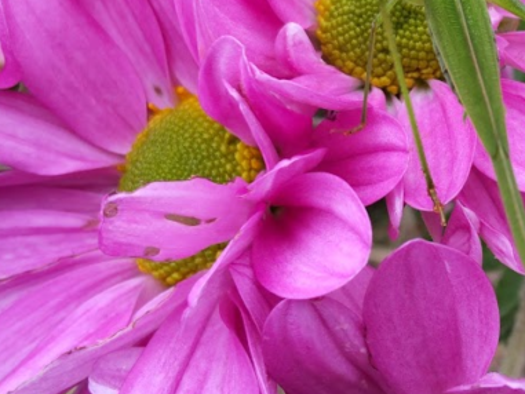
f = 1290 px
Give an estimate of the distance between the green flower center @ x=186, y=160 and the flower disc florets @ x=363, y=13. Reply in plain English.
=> About 1.0in, straight-line.
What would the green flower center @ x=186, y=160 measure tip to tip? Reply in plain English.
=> I'd say 0.7in.
